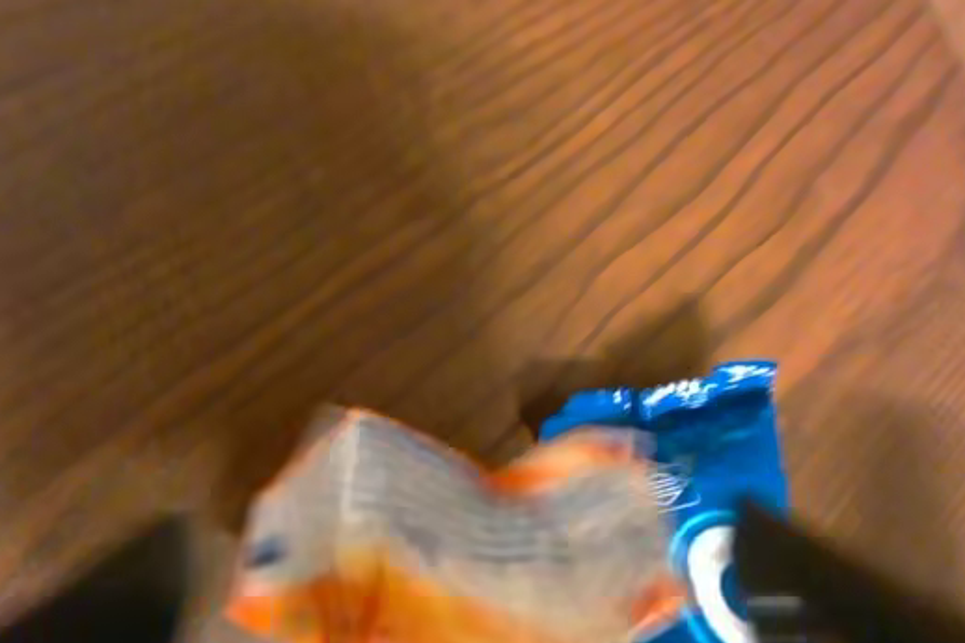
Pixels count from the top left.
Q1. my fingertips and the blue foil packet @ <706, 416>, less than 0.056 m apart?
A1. No.

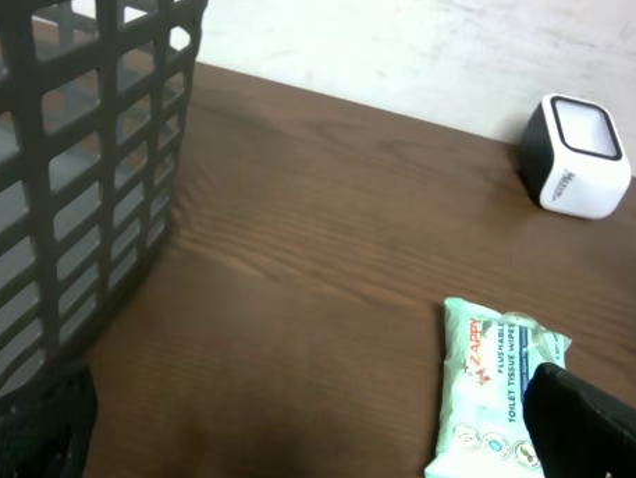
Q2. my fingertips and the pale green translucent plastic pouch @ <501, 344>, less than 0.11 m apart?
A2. No.

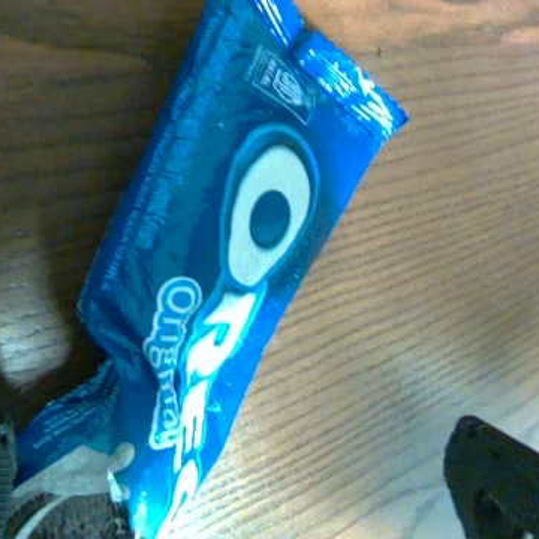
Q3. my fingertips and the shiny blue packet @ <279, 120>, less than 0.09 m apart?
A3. Yes.

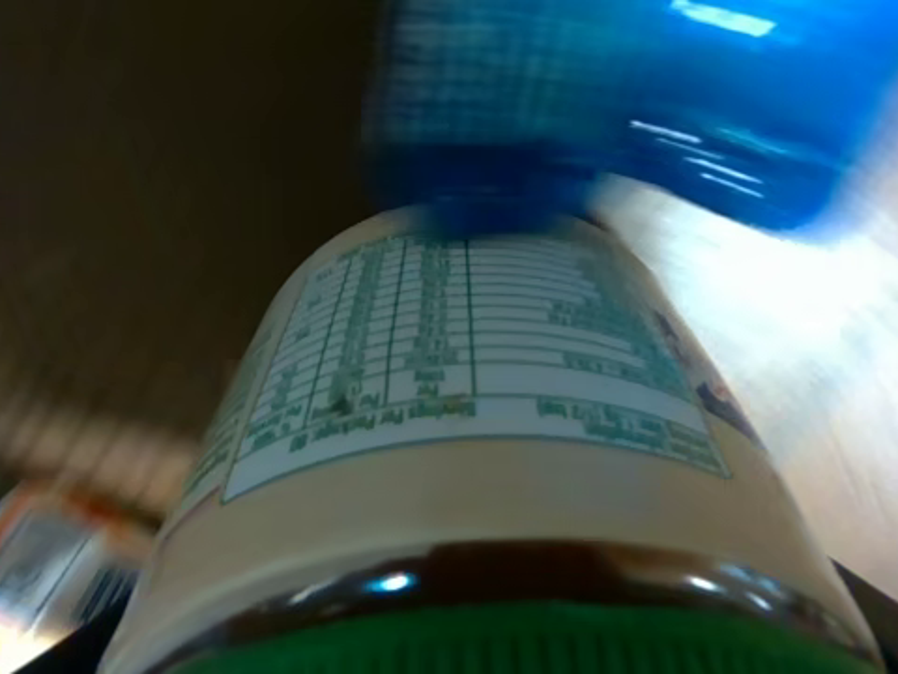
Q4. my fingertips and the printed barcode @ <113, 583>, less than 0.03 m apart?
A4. No.

